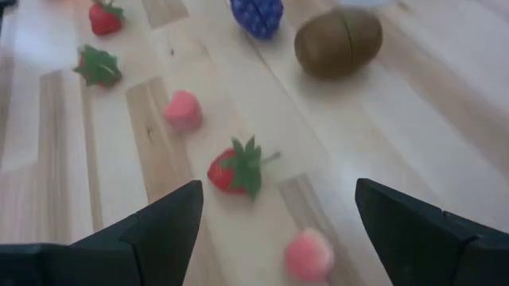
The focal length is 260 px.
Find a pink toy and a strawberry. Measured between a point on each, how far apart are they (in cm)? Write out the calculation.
Pink toy: at (310, 253), depth: about 14.1 cm
Strawberry: at (234, 174), depth: about 16.2 cm
Difference across the image: about 6.0 cm
Depth difference = 16.2 - 14.1 = 2.1 cm
Straight-line distance = sqrt(difference across the image^2 + depth difference^2) = sqrt(6.0^2 + 2.1^2) = 6.4 cm
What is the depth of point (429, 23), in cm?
23.4
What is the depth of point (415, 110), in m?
0.195
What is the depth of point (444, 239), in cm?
6.2
